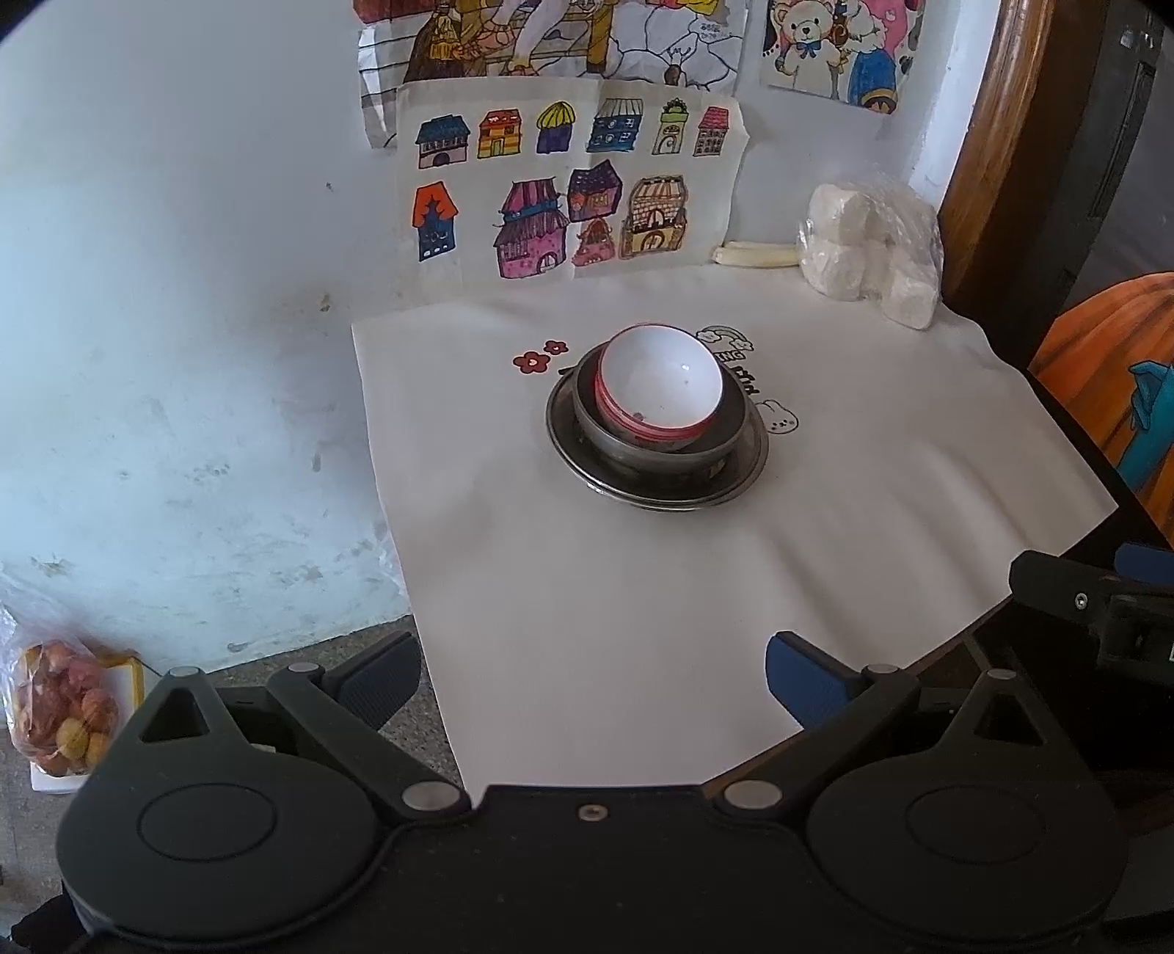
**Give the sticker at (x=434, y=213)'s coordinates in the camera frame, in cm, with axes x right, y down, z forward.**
(-15.0, -27.1, 45.2)

